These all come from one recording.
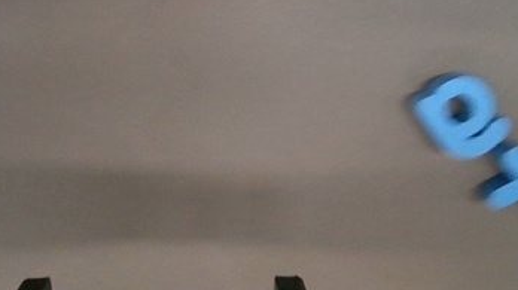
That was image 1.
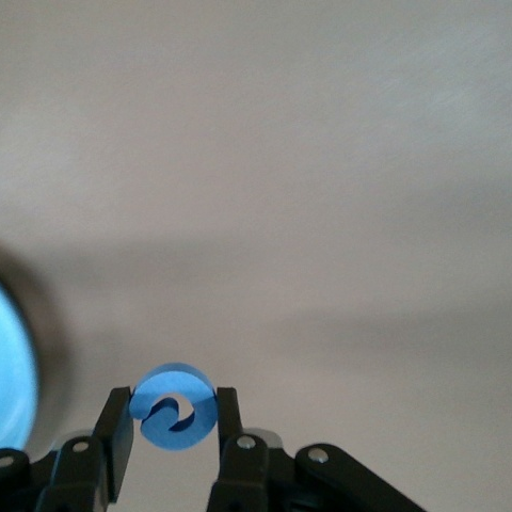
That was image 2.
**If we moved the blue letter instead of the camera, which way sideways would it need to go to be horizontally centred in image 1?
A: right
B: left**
B

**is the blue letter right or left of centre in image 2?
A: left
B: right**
A

